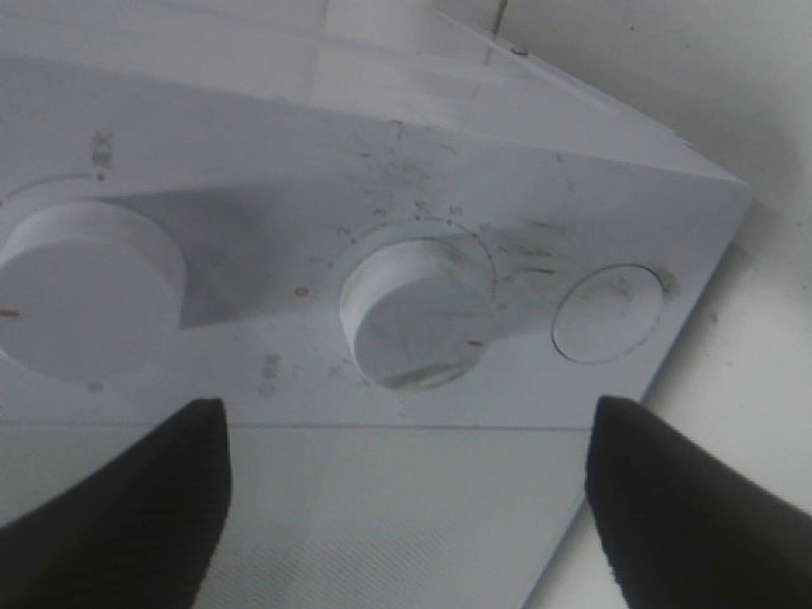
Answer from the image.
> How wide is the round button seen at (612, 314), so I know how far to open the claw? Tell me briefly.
Around 0.035 metres, I'd say.
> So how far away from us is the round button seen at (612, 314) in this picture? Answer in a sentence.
It's about 0.187 metres away.
